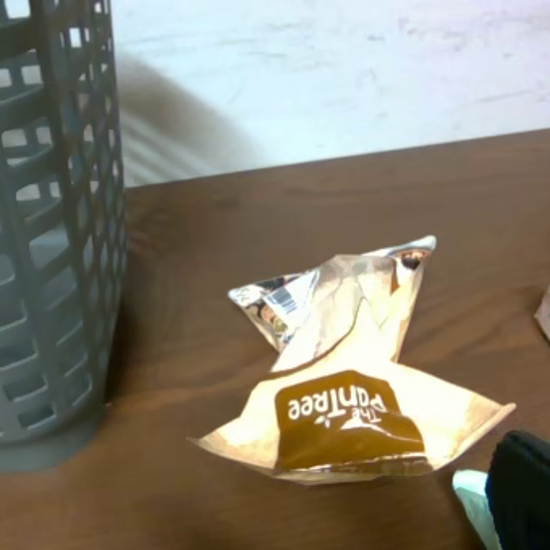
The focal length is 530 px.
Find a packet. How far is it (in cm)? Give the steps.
Pixel: (350, 418)
Opposite edges: (279, 359), (414, 475)
Size in pixels = √((414 - 279)² + (475 - 359)²) = 178 px
True size ≈ 9.0 cm
Depth = focal length · true size / size in pixels = 530 · 9.0 / 178 = 26.8 cm
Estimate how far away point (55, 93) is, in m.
0.199
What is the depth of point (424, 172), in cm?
58.1
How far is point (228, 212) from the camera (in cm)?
54.2
